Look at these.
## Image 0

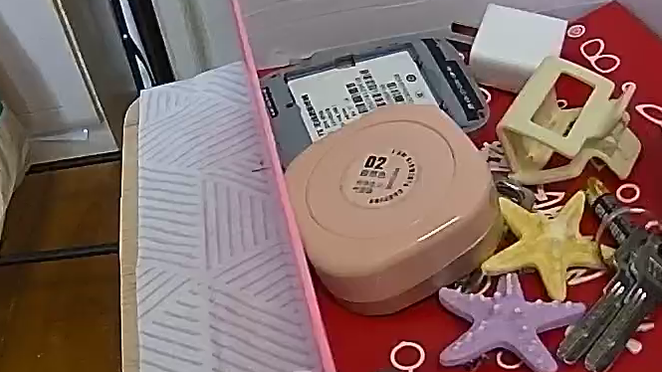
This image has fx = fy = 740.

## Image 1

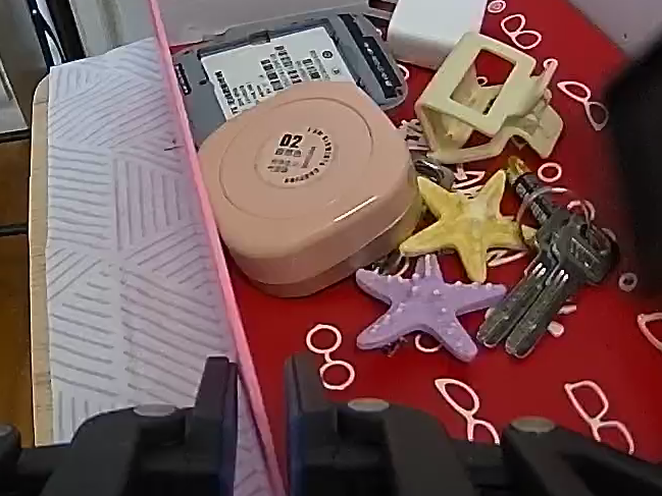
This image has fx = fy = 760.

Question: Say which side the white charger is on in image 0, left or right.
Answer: right

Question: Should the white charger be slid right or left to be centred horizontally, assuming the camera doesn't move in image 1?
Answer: left

